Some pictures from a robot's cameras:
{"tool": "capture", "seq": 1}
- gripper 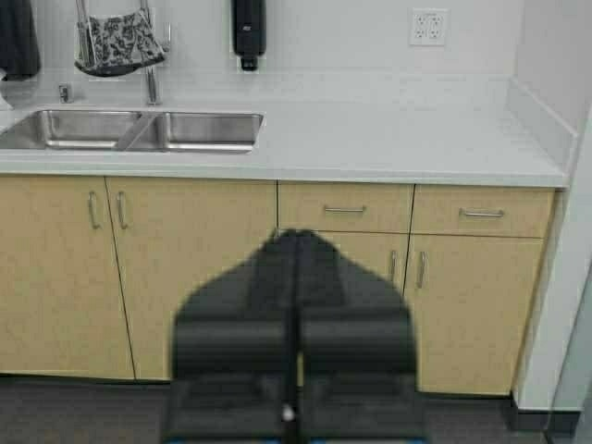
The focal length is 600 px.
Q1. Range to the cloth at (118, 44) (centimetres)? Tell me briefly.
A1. Roughly 168 centimetres.

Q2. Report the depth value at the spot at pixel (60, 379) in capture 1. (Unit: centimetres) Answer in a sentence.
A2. The spot at pixel (60, 379) in capture 1 sits about 180 centimetres away.

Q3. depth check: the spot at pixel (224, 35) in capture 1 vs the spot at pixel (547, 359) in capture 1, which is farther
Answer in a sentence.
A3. The more distant is the spot at pixel (224, 35) in capture 1.

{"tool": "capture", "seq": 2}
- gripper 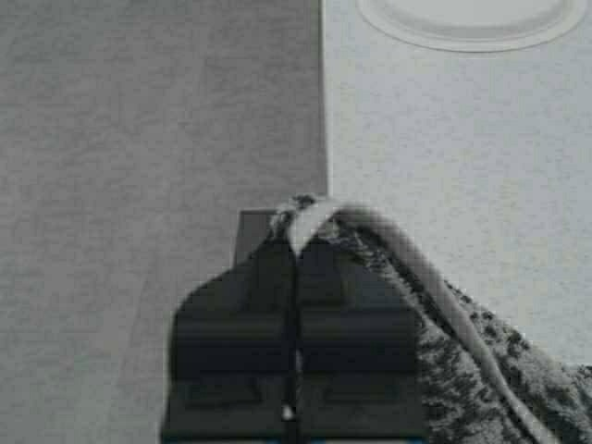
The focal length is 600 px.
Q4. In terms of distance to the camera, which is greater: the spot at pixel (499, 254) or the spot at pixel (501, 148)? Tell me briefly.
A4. It would be the spot at pixel (501, 148).

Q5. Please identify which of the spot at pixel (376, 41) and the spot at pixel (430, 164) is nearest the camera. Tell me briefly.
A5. Closer: the spot at pixel (430, 164)

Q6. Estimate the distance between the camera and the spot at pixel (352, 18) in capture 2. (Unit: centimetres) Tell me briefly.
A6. That's 56 centimetres.

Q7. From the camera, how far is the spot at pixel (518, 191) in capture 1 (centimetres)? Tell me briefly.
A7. Maybe 141 centimetres.

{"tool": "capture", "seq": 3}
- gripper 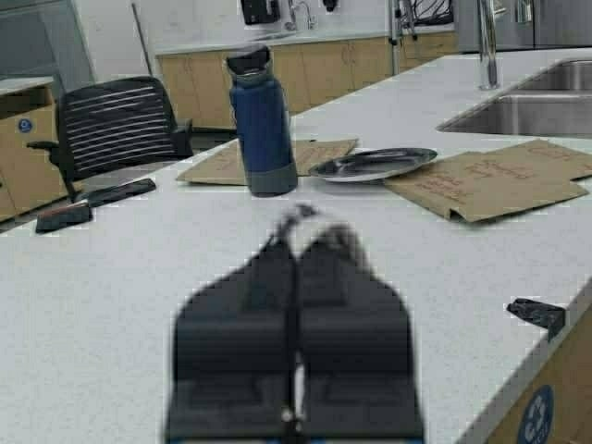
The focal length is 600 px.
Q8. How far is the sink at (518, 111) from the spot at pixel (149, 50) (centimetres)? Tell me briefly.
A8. Roughly 375 centimetres in a straight line.

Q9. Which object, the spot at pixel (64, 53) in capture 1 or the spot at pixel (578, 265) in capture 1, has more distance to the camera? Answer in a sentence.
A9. The more distant is the spot at pixel (64, 53) in capture 1.

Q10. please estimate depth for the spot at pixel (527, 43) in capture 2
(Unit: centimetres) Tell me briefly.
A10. Close to 51 centimetres.

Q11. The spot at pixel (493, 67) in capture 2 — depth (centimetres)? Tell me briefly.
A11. Roughly 49 centimetres from the viewpoint.

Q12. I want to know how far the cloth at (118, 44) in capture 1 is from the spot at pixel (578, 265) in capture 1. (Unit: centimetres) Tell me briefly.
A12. Around 136 centimetres, point to point.

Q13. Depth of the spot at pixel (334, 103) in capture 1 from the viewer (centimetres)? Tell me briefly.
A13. 187 centimetres or so.

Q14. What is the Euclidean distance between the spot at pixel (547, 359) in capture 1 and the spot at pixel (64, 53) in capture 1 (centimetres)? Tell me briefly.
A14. 168 centimetres

